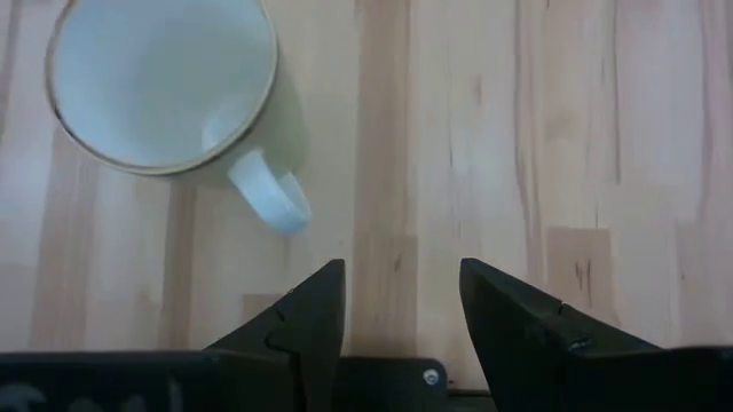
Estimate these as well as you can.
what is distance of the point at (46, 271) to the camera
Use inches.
Its depth is about 10.2 inches.
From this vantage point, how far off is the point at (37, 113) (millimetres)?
Maybe 270 millimetres.
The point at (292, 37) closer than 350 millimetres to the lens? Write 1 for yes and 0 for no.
1
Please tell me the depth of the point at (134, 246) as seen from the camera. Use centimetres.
The point at (134, 246) sits about 25.9 centimetres away.
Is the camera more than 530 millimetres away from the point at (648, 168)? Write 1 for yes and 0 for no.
0
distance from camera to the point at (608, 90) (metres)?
Somewhere near 0.265 metres.
